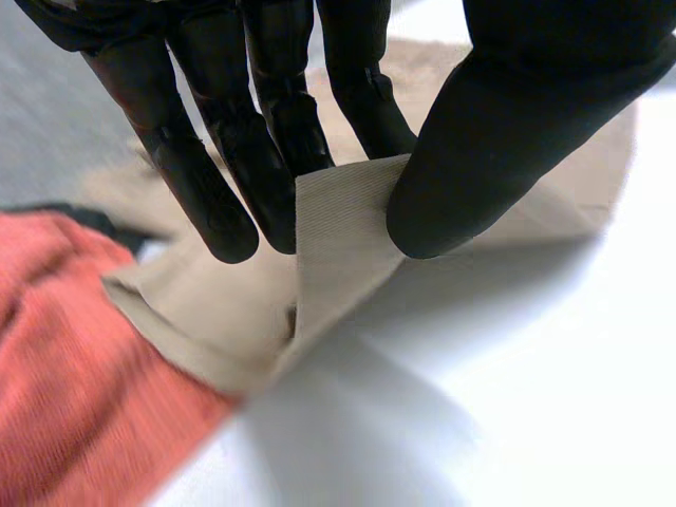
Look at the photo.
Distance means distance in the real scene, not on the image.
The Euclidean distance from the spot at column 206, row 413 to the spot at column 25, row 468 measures 82 mm.
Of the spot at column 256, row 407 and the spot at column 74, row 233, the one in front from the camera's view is the spot at column 256, row 407.
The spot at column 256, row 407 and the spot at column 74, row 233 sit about 203 mm from each other.
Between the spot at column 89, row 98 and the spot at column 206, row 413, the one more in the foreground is the spot at column 206, row 413.
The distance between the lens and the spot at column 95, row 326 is 240 mm.
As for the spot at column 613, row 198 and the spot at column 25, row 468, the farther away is the spot at column 613, row 198.
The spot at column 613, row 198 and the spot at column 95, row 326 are 319 mm apart.
